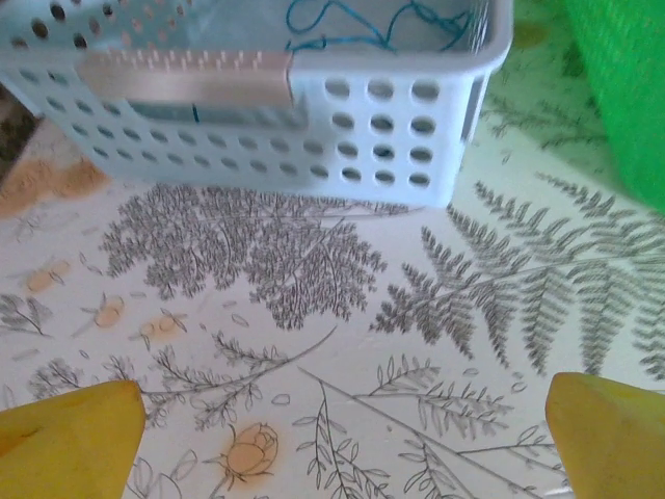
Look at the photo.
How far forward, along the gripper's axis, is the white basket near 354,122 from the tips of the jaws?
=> I'd say 7.9 cm.
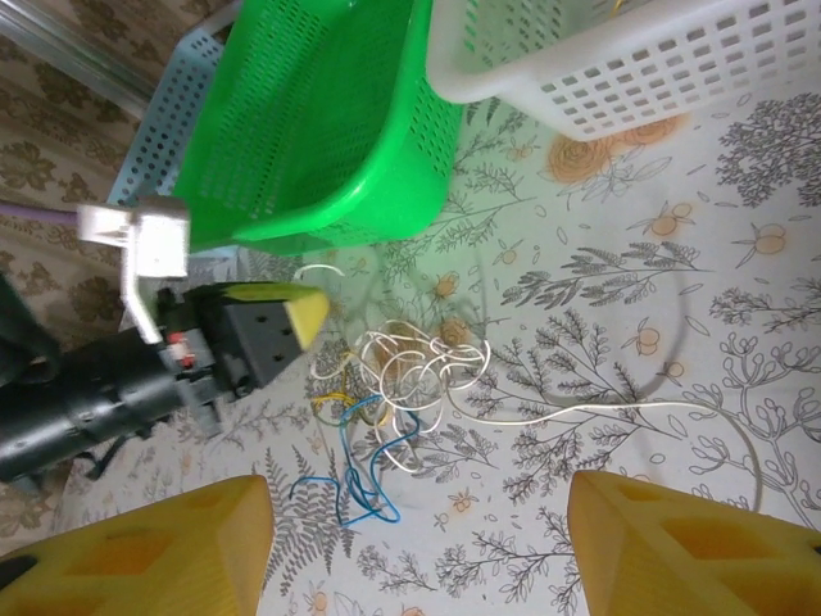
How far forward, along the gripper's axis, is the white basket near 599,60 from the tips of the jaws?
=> I'd say 14.6 cm.
